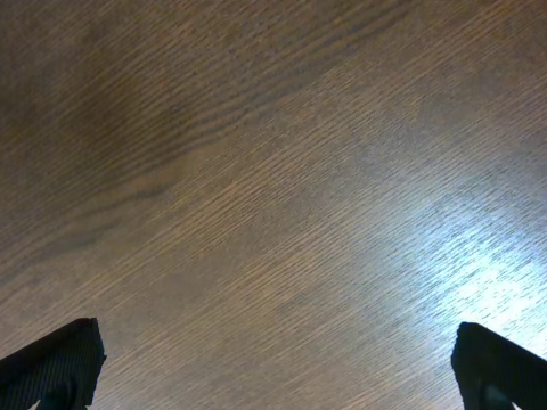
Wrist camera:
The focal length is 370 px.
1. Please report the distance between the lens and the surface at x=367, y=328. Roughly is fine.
23 cm
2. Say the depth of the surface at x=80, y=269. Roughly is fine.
22 cm
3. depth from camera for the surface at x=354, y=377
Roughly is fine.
24 cm
